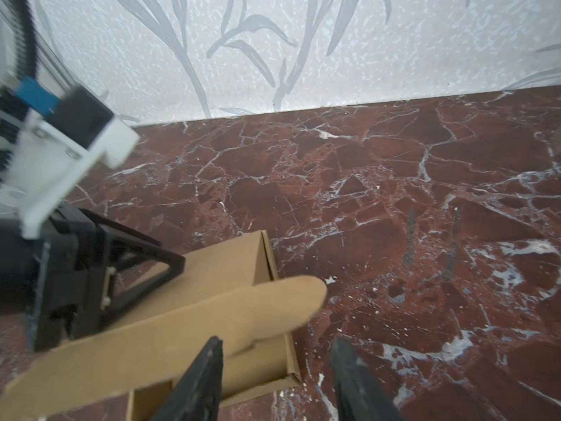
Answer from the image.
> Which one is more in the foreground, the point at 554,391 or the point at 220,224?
The point at 554,391 is nearer the lens.
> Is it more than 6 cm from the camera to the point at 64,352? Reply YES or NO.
YES
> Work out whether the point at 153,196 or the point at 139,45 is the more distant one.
My answer is the point at 139,45.
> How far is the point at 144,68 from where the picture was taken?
Depth: 60.9 cm.
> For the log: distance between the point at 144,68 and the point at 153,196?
35.9 cm
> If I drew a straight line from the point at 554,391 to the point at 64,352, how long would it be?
Roughly 37.6 cm in a straight line.
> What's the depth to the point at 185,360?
Somewhere near 11.6 cm.
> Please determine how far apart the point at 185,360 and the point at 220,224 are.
My estimate is 28.6 cm.
